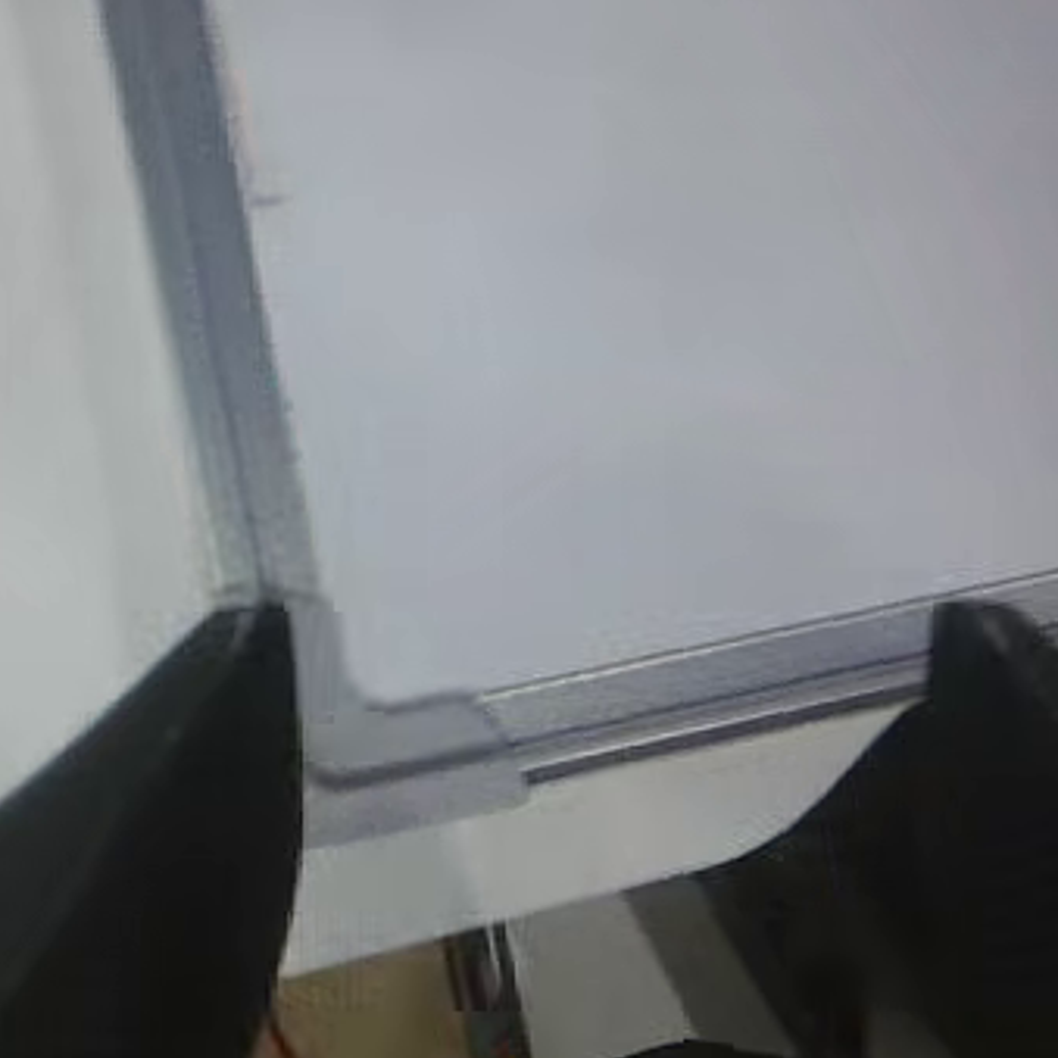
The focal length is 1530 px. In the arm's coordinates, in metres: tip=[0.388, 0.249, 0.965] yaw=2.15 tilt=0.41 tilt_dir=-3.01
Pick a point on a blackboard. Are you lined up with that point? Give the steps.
Blackboard: pixel (834, 238)
Where the gripper would land: (433, 487)
Error right in the picture ≈ 0.075 m
Error up in the picture ≈ 0.047 m
Picture right, in the arm's axes = (cos(yaw), sin(yaw)) = (cos(2.15), sin(2.15)) = (-0.547, 0.837)
Picture up, in the arm's axes = (-sin(yaw), cos(yaw)) = (-0.837, -0.547)
Move = error right × picture right + error up × picture up = 0.075 × (-0.547, 0.837) + 0.047 × (-0.837, -0.547) = (-0.080, 0.037) m
New position = tip + move = (0.388, 0.249) + (-0.080, 0.037) = (0.308, 0.286) m
Distance to move = √((-0.080)² + 0.037²) = 0.088 m
Lined up (within 0.02 m)? 0.088 ≥ 0.02, so no
